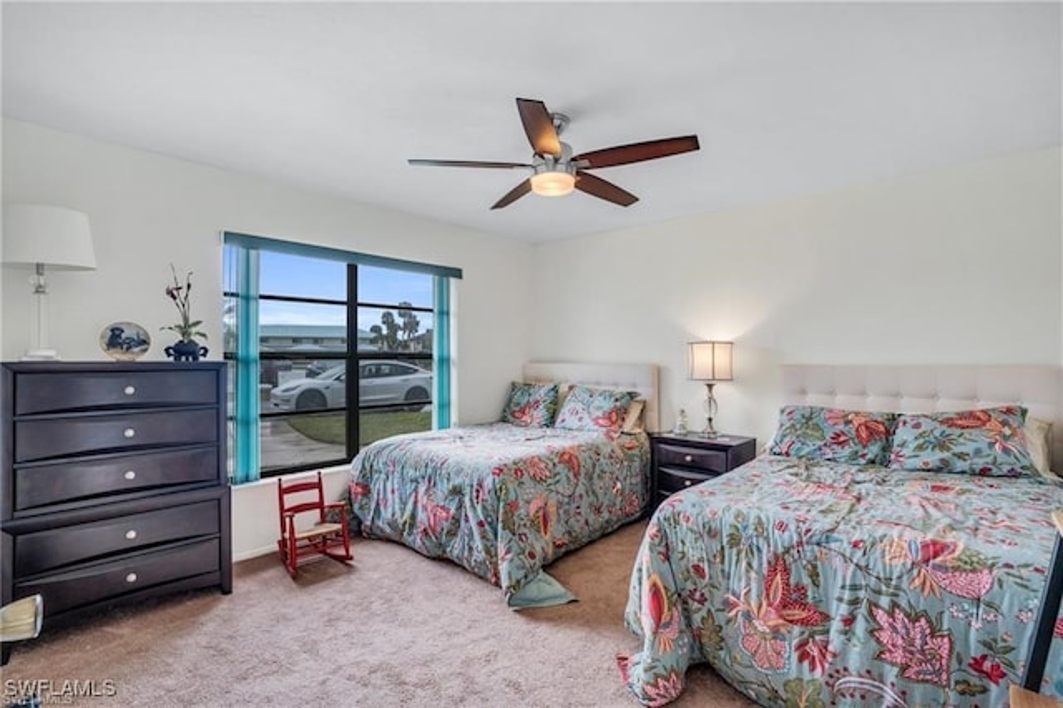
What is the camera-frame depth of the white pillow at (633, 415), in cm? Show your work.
Edges: (636, 398), (632, 432)
True span parallel to the image plane ~ 29.2 cm
Apparent span = sqrt((636 - 632)**2 + (432 - 398)**2) = 34 px
Focal length ~ 520 px
Depth = focal length * true span / apparent span = 520 * 29.2 / 34 = 446.6 cm
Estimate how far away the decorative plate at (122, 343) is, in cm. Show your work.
Edges: (100, 341), (151, 341)
True span parallel to the image plane ~ 28.1 cm
Apparent span = 151 - 100 = 51 px
Depth = focal length * true span / apparent span = 520 * 28.1 / 51 = 286.5 cm
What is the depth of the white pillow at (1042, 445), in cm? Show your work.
Edges: (1035, 418), (1048, 479)
True span parallel to the image plane ~ 32.7 cm
Apparent span = sqrt((1048 - 1035)**2 + (479 - 418)**2) = 62 px
Depth = focal length * true span / apparent span = 520 * 32.7 / 62 = 274.3 cm
